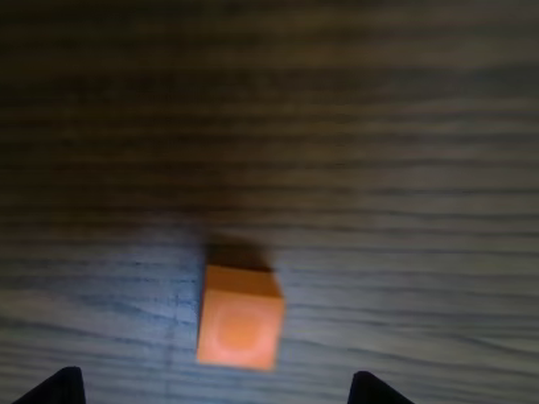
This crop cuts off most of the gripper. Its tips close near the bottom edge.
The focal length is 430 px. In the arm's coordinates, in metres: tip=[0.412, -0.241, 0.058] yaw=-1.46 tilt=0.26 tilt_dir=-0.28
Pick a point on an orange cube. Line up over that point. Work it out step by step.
Orange cube: pixel (242, 314)
Spot straight below the gripper: (208, 325)
Error right in the picture ≈ 0.010 m
Error up in the picture ≈ 0.003 m
Picture right, in the arm's axes = (cos(yaw), sin(yaw)) = (cos(-1.46), sin(-1.46)) = (0.111, -0.994)
Picture up, in the arm's axes = (-sin(yaw), cos(yaw)) = (0.994, 0.111)
Move = error right · picture right + error up · picture up = 0.010 · (0.111, -0.994) + 0.003 · (0.994, 0.111) = (0.004, -0.010) m
Goal = tip + move = (0.412, -0.241) + (0.004, -0.010) = (0.416, -0.251) m
Distance to move = √(0.004² + (-0.010)²) = 0.011 m
Already lined up (within 0.02 m)? 0.011 < 0.02, so yes
